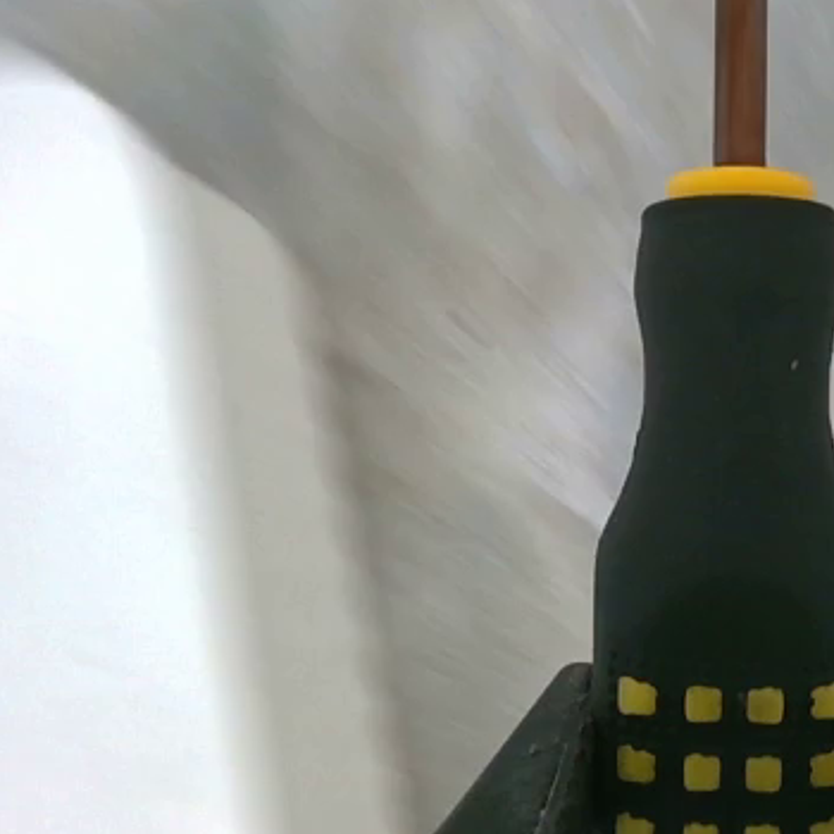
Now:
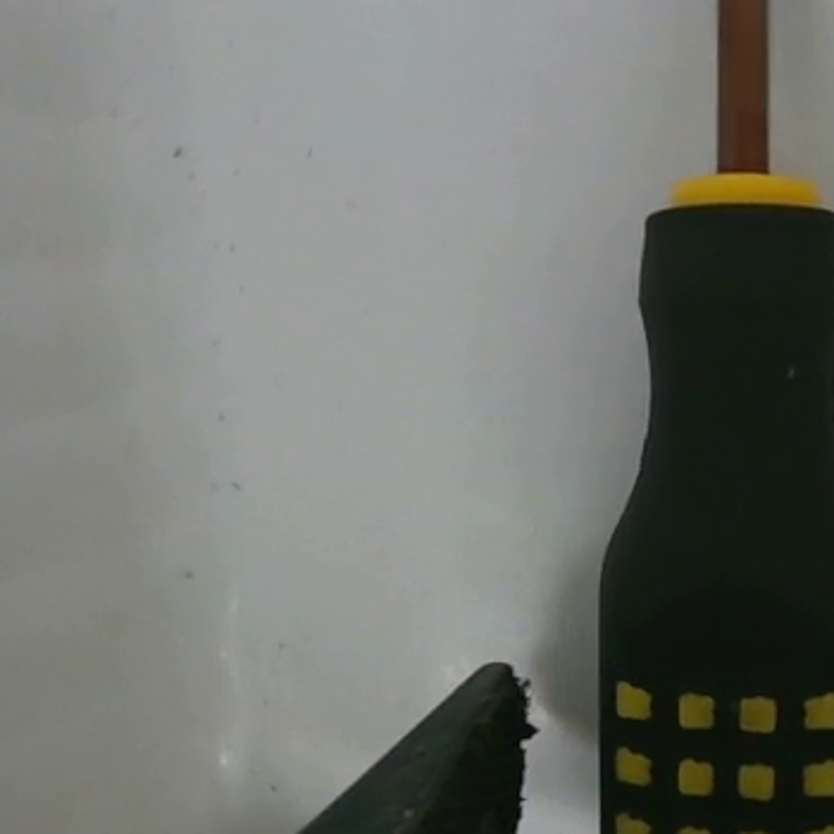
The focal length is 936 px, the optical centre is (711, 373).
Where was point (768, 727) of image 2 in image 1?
moved
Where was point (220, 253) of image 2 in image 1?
out of view
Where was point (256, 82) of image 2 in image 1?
out of view
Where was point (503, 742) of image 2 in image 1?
on the gripper
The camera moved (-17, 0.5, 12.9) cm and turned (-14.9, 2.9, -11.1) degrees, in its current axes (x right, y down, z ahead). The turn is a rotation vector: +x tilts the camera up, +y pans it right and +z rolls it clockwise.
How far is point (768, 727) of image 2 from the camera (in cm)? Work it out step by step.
Match in image 1: it moved, so can't triangulate
Depth by eye ≈ 7.8 cm
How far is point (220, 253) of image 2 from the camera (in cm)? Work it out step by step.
Match in image 1: out of view, so can't triangulate
Depth by eye ≈ 10.4 cm
